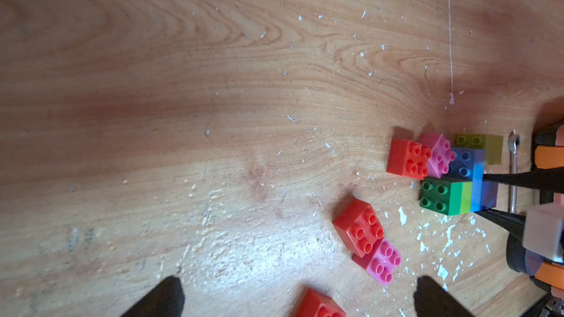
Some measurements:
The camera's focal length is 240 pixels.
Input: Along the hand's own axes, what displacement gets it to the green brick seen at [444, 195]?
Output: 14.9 cm right, then 5.7 cm down, then 13.5 cm forward.
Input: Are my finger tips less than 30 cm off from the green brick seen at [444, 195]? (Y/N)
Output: Y.
